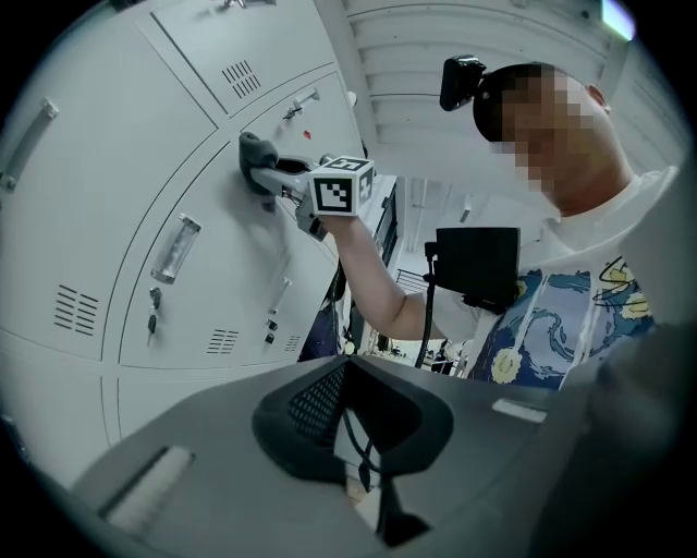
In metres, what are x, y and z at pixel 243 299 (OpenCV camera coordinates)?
(-0.244, 0.054, 0.339)

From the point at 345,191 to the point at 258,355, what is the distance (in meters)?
0.485

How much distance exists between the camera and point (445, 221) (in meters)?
4.372

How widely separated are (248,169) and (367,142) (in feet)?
5.611

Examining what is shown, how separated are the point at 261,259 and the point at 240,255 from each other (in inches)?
2.35

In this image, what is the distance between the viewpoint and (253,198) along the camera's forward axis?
0.293 meters

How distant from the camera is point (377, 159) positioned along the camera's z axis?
4.977 ft

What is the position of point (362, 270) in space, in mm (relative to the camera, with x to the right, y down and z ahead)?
(25, -9, 325)

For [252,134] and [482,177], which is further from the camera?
[482,177]

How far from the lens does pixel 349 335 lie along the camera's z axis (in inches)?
48.21

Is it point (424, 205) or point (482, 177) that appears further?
point (424, 205)

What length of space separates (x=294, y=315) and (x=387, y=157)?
5.759 ft

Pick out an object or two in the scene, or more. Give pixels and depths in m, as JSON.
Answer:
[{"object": "cloth", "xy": [257, 165], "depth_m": 0.213}]

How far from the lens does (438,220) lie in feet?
14.717

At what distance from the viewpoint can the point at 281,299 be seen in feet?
1.499

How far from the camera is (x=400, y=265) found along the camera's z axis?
5.490m

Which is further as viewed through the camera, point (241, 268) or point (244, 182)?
point (241, 268)

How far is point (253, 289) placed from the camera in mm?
358
